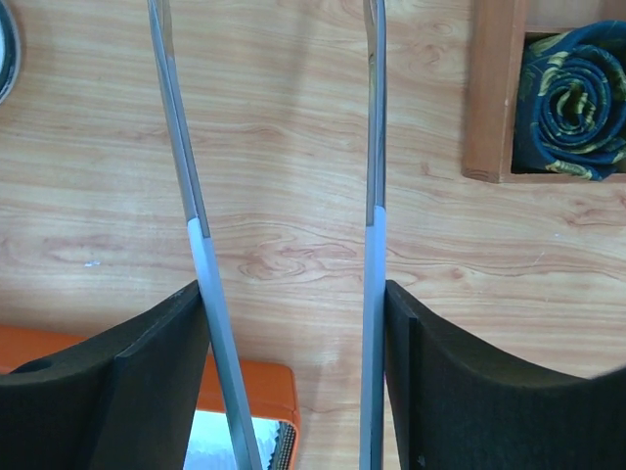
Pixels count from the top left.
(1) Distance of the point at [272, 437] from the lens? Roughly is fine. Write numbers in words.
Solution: two hundred ninety-six millimetres
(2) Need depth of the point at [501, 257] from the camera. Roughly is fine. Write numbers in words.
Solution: three hundred seventeen millimetres
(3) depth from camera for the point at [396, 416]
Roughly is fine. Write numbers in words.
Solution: one hundred eleven millimetres
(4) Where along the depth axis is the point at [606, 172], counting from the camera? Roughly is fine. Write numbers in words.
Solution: two hundred forty-six millimetres
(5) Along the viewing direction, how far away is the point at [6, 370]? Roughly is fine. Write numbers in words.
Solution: two hundred thirty-nine millimetres
